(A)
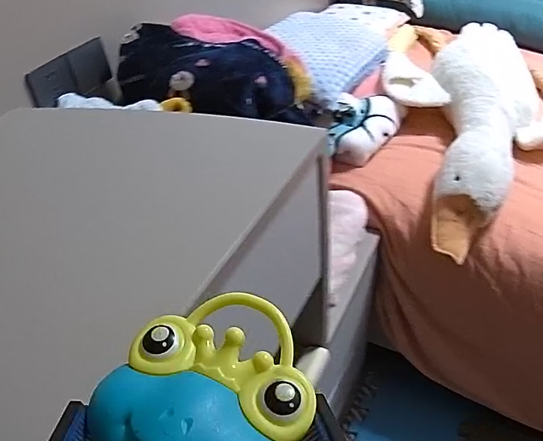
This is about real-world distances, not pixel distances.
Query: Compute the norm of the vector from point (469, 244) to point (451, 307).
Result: 14.2 cm
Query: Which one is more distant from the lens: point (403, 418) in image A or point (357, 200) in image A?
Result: point (403, 418) in image A
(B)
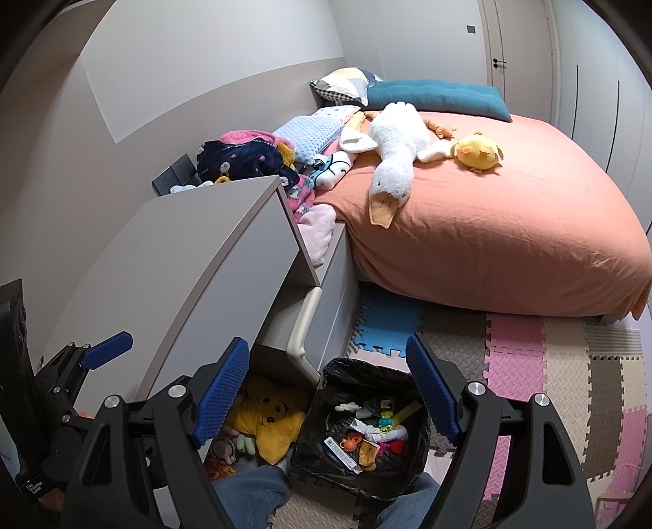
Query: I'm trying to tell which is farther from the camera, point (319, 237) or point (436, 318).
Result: point (436, 318)
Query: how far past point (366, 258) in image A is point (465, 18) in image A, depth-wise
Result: 81.9 cm
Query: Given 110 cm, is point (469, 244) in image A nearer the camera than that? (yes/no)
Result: yes
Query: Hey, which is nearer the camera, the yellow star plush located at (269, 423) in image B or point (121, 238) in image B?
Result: point (121, 238) in image B
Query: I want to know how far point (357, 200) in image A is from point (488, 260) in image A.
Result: 25.3 cm
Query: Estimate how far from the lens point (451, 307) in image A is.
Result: 79.0 cm
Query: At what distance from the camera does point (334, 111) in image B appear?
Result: 134.8 cm
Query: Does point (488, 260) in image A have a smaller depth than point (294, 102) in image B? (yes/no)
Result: yes
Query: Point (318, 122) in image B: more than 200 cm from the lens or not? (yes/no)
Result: no
